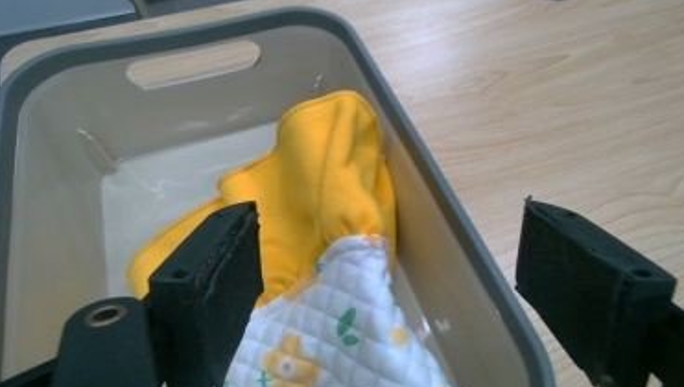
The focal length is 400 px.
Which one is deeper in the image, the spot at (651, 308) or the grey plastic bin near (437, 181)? grey plastic bin near (437, 181)
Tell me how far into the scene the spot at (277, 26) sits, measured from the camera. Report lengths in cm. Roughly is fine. 26
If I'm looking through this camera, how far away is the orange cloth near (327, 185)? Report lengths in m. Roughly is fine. 0.18
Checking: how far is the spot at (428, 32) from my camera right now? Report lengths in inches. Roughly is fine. 16
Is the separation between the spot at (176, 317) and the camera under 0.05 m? Nope.
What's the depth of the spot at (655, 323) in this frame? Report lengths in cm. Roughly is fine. 7
